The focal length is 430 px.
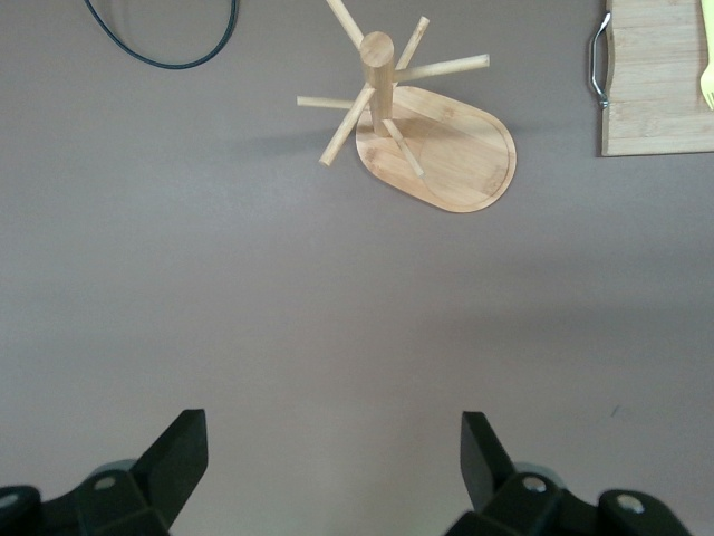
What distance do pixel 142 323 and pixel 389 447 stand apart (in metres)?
0.414

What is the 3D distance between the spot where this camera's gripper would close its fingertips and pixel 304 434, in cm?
52.5

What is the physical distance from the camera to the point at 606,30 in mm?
546

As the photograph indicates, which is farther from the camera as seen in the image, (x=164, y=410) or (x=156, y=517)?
(x=164, y=410)

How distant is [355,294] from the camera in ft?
2.031

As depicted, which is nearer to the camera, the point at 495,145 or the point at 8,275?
the point at 495,145

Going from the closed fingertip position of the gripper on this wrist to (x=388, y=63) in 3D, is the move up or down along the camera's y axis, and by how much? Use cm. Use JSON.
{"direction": "up", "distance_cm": 21.1}

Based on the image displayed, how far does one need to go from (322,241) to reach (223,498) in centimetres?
43.4

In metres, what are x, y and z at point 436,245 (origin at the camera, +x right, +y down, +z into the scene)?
(0.106, -0.039, 0.603)

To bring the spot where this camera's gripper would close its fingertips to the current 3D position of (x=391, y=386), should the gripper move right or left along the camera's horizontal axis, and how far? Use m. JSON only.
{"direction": "right", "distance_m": 0.055}

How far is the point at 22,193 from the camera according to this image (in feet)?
2.065

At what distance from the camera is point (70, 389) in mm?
665

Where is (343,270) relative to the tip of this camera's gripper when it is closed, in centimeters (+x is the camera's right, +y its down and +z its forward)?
(-1.5, -6.5, 45.2)

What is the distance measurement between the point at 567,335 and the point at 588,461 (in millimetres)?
194

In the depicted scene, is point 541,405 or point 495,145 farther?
point 541,405

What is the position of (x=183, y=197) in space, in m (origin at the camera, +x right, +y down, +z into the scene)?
(-0.253, -0.108, 0.617)

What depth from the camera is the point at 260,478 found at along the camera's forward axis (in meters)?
0.665

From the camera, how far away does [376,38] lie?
0.986ft

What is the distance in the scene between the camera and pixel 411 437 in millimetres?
641

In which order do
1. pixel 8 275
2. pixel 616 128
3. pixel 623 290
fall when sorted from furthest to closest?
pixel 8 275
pixel 623 290
pixel 616 128

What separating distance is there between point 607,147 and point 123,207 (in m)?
0.672

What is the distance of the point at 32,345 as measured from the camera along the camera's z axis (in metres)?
0.659

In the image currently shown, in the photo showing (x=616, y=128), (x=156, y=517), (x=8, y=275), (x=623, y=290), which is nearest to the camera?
(x=156, y=517)

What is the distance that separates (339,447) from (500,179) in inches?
17.74

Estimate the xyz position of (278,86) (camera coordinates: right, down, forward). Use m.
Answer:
(-0.113, -0.255, 0.590)

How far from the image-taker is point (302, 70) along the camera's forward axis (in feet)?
1.920

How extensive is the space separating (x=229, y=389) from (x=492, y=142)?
51.5 cm
